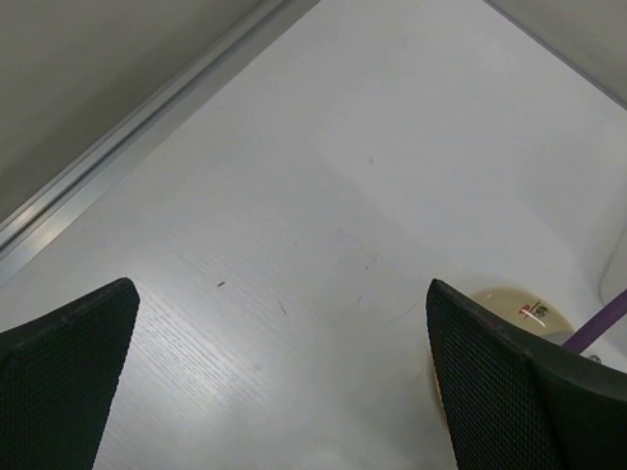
* **nearer to lens (point <222, 369> / point <619, 365>):** point <222, 369>
* **depth at point <396, 258>:** 0.456m
* **est. distance point <619, 365> to point <88, 0>:** 0.545m
* **camera depth of point <88, 0>:** 0.342m
* **more distant of point <319, 267> / point <549, 164>:** point <549, 164>
* **point <596, 55> depth (from camera):** 0.595m
* **distance between point <396, 258> and point <222, 369>:** 0.180m
